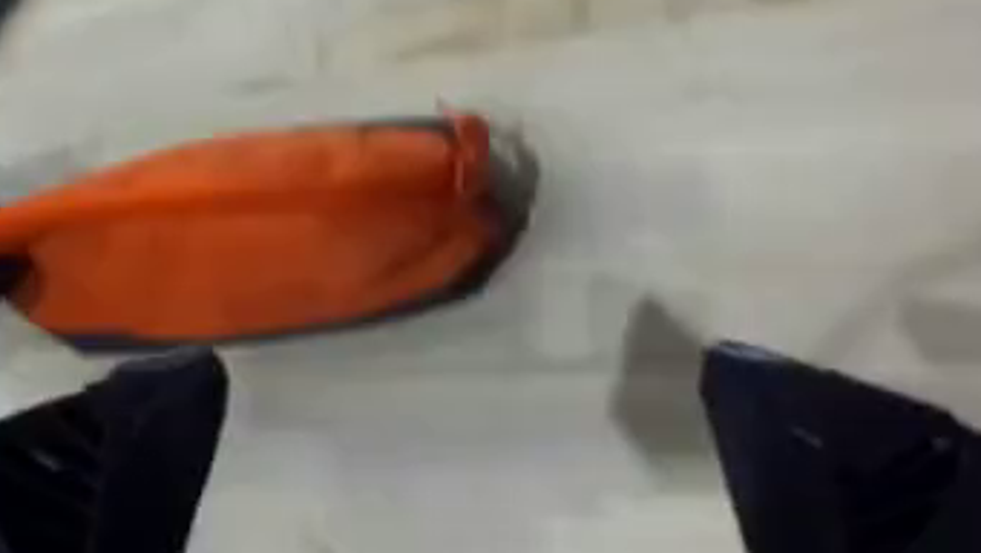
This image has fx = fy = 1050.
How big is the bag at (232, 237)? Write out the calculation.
Actual span ≈ 20.1 cm
Endpoints: (29, 262), (529, 203)
Apparent span = √((529 − 29)² + (262 − 203)²) = 503 px
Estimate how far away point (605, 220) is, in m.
0.413
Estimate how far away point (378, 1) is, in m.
0.454
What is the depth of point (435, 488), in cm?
43.9
